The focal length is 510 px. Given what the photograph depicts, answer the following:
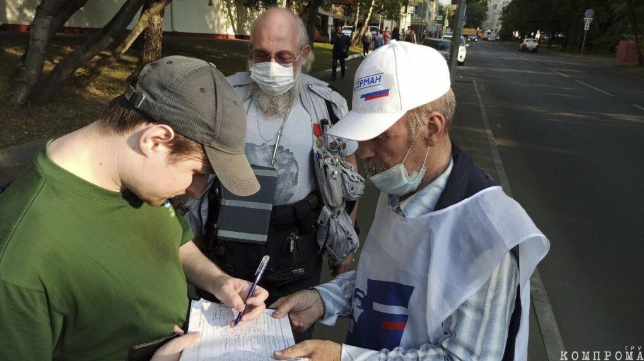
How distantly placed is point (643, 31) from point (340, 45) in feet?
90.9

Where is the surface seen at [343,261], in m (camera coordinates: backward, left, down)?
(-2.92, -0.12, 0.47)

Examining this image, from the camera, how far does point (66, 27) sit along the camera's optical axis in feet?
55.6

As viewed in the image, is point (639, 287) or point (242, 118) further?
point (639, 287)

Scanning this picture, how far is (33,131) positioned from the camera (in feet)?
24.9

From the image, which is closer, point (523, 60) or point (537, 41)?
point (523, 60)

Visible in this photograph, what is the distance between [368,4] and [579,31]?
31.3 m

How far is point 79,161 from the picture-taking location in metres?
1.33

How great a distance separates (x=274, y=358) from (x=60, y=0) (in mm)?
8132

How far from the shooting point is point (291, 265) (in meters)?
2.68

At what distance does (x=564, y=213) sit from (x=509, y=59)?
33682 mm

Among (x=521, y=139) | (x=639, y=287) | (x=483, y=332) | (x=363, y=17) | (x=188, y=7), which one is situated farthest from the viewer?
(x=363, y=17)

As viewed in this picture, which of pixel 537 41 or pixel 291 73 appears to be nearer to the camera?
pixel 291 73

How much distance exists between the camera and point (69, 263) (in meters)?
1.23

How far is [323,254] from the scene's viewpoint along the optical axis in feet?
9.59

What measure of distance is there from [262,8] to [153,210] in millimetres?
23114

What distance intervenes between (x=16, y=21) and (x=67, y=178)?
16977 millimetres

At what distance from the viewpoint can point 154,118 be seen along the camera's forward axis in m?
1.30

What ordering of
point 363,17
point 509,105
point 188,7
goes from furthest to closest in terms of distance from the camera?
point 363,17 > point 188,7 > point 509,105

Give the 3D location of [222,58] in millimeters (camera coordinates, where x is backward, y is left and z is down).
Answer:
(-18164, 3543, -4354)

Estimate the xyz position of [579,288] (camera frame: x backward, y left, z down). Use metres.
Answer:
(-4.47, -2.28, 0.95)

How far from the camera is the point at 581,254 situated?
513cm

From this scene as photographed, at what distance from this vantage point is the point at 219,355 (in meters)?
1.47
